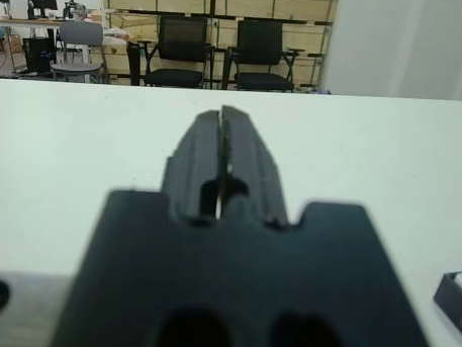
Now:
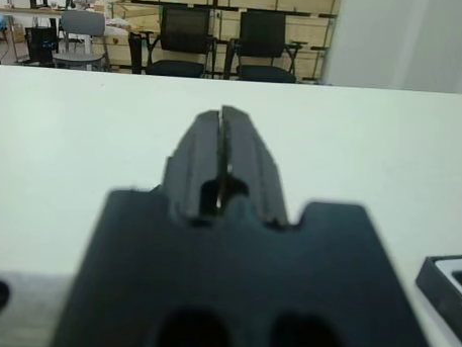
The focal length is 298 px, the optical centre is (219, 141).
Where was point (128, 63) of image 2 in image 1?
[127, 72]
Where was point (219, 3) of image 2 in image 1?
[217, 12]
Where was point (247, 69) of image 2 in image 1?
[245, 76]
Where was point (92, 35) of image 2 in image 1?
[90, 45]
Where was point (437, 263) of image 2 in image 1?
[456, 279]
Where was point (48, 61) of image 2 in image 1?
[45, 71]
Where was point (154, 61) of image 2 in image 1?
[152, 69]
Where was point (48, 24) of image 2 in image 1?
[45, 35]
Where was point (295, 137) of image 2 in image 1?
[299, 146]
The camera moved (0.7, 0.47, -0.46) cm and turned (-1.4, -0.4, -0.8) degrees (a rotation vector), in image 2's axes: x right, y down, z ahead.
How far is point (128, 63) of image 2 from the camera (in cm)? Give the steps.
Same point in image 1: (127, 72)
Lens distortion: small
Without the rotation = (127, 72) rotated by (1.4, 0.4, 0.8) degrees = (130, 63)
Parallax in x = 130 − 128 = 2 px, too small to triangulate
Estimated depth ≈ 279.4 cm
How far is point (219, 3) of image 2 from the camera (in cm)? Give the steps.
Same point in image 1: (217, 12)
Lens distortion: small
Without the rotation = (217, 12) rotated by (1.4, 0.4, 0.8) degrees = (221, 3)
Parallax in x = 221 − 219 = 2 px, too small to triangulate
Estimated depth ≈ 298.2 cm
